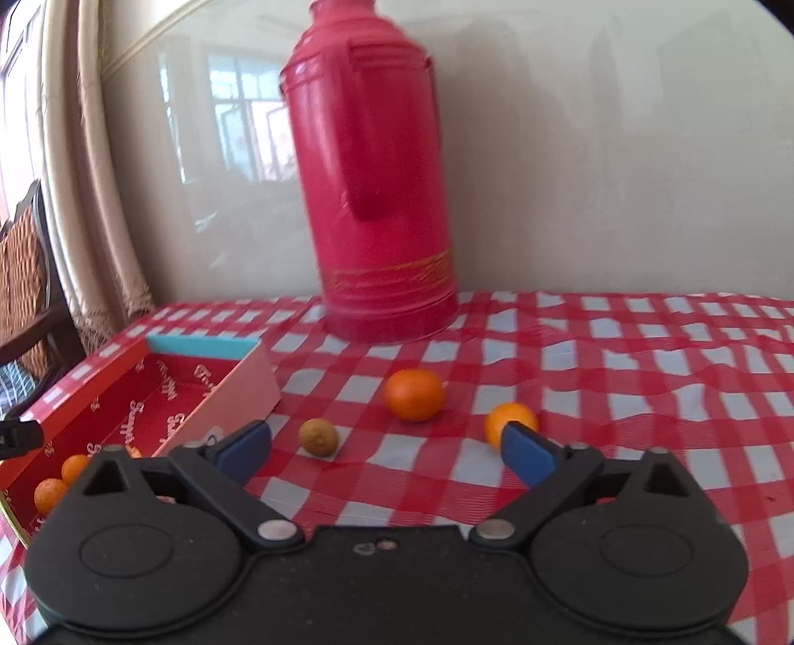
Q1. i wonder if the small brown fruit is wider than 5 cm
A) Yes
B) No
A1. B

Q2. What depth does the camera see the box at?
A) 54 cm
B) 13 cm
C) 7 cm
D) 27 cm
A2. D

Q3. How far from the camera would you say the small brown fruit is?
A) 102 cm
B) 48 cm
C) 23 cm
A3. C

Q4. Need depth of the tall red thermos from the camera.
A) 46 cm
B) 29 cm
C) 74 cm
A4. B

